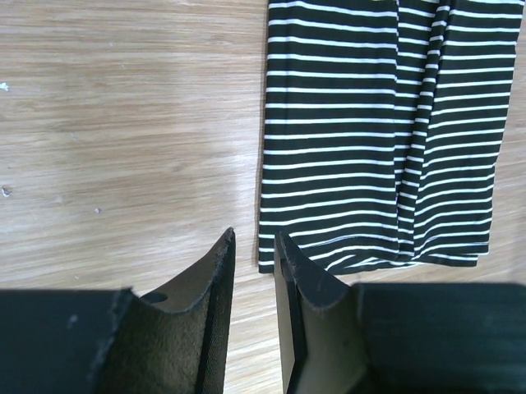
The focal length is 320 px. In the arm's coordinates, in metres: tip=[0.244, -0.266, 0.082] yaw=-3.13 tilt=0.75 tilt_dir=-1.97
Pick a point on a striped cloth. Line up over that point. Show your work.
Striped cloth: at (388, 90)
Going straight down, the gripper lands at: (220, 206)
Gap right in the picture ≈ 0.118 m
Gap up in the picture ≈ 0.077 m
Picture right, in the arm's axes = (cos(yaw), sin(yaw)) = (cos(-3.13), sin(-3.13)) = (-1.000, -0.012)
Picture up, in the arm's axes = (-sin(yaw), cos(yaw)) = (0.012, -1.000)
Move = gap right · picture right + gap up · picture up = 0.118 · (-1.000, -0.012) + 0.077 · (0.012, -1.000) = (-0.117, -0.078) m
Target = tip + move = (0.244, -0.266) + (-0.117, -0.078) = (0.127, -0.344) m
Distance to move = √((-0.117)² + (-0.078)²) = 0.141 m
Lined up before moving (within 0.02 m)? 0.141 ≥ 0.02, so no
